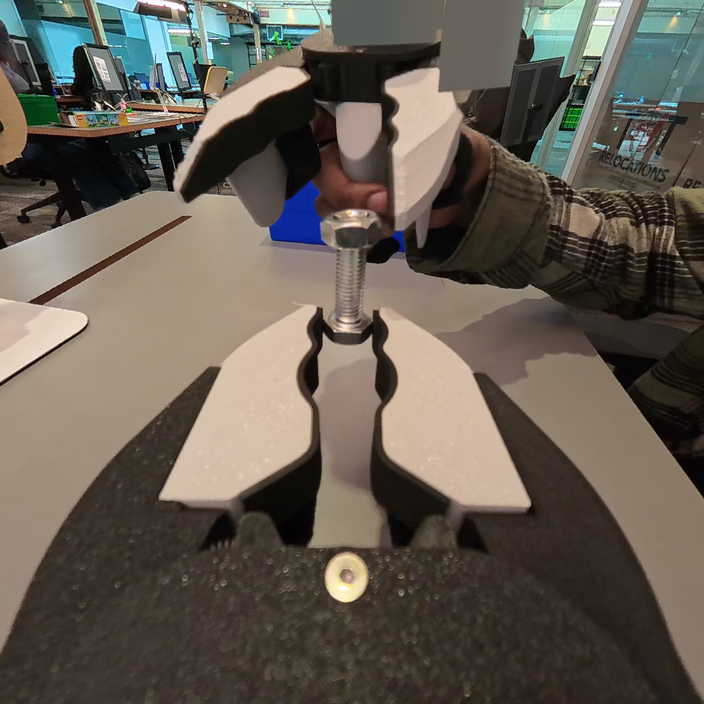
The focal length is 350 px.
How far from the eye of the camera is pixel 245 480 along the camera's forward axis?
6.7cm

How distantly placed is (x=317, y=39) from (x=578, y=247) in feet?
0.850

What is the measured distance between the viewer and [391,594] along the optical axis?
50 mm

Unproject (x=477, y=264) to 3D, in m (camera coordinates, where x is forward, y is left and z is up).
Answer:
(0.272, -0.099, 0.070)

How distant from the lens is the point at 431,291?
430 mm

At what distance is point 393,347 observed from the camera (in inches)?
4.06

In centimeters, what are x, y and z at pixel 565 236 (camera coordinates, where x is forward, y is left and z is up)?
(29.5, -18.3, 10.1)

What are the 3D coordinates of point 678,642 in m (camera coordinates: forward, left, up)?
(0.168, -0.151, -0.133)

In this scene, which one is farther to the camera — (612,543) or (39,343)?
(39,343)

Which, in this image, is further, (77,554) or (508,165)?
(508,165)

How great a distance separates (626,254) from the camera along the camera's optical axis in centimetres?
30.8

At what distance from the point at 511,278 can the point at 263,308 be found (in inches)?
9.92

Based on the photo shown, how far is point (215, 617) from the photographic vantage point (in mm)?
47

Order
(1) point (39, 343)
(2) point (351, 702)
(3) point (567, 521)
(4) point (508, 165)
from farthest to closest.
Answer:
(1) point (39, 343), (4) point (508, 165), (3) point (567, 521), (2) point (351, 702)

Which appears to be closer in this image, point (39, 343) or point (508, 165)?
point (508, 165)

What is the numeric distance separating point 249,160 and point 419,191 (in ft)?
0.294

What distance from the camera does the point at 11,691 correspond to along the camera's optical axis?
0.044 meters

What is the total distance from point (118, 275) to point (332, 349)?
0.310m

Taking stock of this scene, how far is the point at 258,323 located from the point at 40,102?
2.512 meters

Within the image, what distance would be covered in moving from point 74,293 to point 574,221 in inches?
20.50

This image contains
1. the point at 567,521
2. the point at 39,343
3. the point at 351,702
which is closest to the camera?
the point at 351,702

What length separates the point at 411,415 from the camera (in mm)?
82

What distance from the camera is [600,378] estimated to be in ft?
1.028
